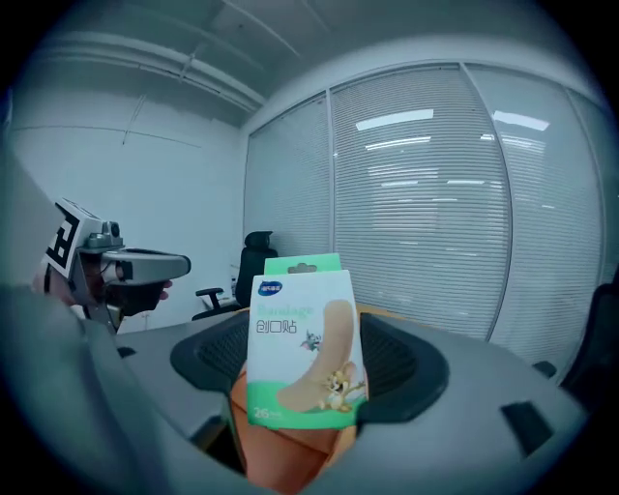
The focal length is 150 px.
Calculate the distance from the package at pixel (305, 338) to the surface at (348, 266). I need it in cm. Roughly is fine. Answer: 93 cm
Pick the farther one: the package at pixel (305, 338) or the surface at (225, 196). Answer: the surface at (225, 196)
Is it the surface at (319, 265) or the surface at (419, 176) that's farther from the camera? Answer: the surface at (419, 176)
Please compare the surface at (276, 266) and the surface at (348, 266) and say which is nearer to the camera. Answer: the surface at (276, 266)
Is the surface at (402, 278) nearer than 33 cm to the camera or not? True or false? Answer: false
What's the length of the vector from the surface at (419, 176) to the surface at (319, 265), in cm? Roughly is fine. Answer: 94 cm
Depth of the surface at (294, 180) from the viewer, in cm? Roughly is fine. Answer: 120 cm
